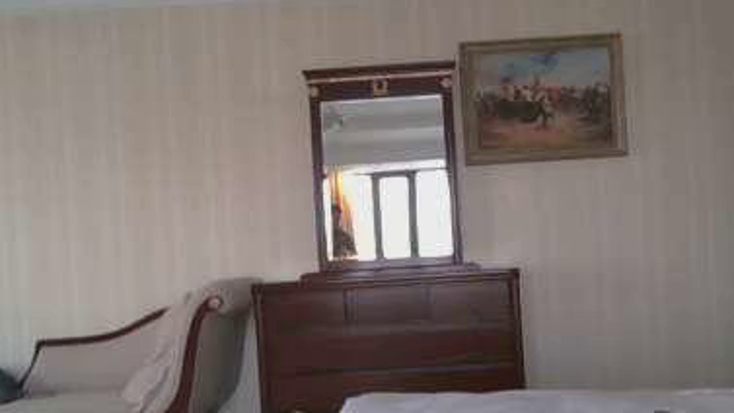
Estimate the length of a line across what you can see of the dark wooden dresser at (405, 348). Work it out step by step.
Real span ~ 112.9 cm
Edges: (260, 359), (520, 340)
Span in pixels = sqrt((520 - 260)**2 + (359 - 340)**2) = 261 px
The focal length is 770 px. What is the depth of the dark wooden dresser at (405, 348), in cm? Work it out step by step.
Distance from the camera = focal length * real span / span in pixels = 770 * 112.9 / 261 = 333.1 cm
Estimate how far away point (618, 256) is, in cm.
378.4
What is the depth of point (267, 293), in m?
3.32
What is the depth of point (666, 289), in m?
3.78
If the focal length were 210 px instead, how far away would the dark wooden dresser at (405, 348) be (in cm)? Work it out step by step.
Distance from the camera = focal length * real span / span in pixels = 210 * 112.9 / 261 = 90.8 cm
